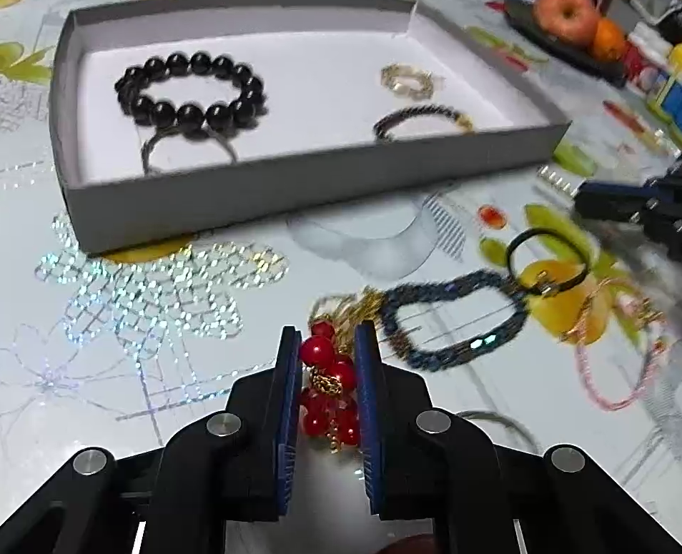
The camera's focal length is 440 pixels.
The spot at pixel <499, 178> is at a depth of 25.1 cm.
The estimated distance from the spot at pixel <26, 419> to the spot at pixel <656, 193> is 30.9 cm.
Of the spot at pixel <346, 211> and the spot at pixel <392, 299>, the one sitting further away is the spot at pixel <346, 211>.
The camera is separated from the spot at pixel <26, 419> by 11.2 cm.
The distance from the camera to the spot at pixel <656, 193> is 20.0 cm.
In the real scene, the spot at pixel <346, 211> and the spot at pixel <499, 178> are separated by 11.0 cm, point to point.
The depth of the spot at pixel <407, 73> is 29.9 cm.
